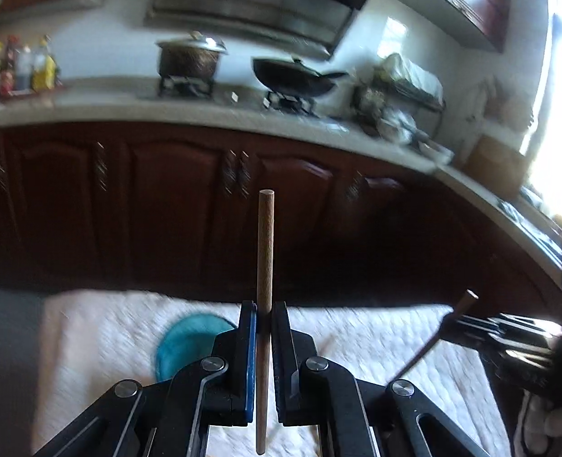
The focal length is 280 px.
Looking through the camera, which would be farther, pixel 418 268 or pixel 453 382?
pixel 418 268

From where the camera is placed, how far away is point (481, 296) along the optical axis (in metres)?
0.785

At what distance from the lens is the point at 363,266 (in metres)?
1.241

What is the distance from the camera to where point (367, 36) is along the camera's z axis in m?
1.158

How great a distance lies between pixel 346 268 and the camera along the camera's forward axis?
121.3 cm

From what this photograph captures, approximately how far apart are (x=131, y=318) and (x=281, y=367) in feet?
1.262

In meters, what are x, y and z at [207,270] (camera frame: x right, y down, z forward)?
(-0.276, 0.157, 1.026)

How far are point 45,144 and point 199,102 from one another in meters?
0.497

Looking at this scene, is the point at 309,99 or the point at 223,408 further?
the point at 309,99

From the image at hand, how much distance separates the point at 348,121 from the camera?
122.7 cm

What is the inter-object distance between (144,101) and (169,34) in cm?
60.7

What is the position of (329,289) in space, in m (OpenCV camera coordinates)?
(0.230, 0.283, 1.270)

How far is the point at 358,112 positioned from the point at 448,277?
94.7cm

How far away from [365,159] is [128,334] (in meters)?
0.885

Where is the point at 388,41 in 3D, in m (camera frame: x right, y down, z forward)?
(0.604, -1.019, 1.196)

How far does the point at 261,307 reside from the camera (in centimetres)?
10.7

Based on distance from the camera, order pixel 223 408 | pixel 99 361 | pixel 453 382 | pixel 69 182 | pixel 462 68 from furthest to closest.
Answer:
pixel 462 68, pixel 69 182, pixel 453 382, pixel 99 361, pixel 223 408

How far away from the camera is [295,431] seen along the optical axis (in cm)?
33.0

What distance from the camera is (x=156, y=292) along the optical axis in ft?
3.356

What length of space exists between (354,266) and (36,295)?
143.7 cm

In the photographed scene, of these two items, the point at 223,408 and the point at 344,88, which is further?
the point at 344,88

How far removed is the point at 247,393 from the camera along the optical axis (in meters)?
0.068

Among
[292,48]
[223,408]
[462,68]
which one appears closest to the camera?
[223,408]
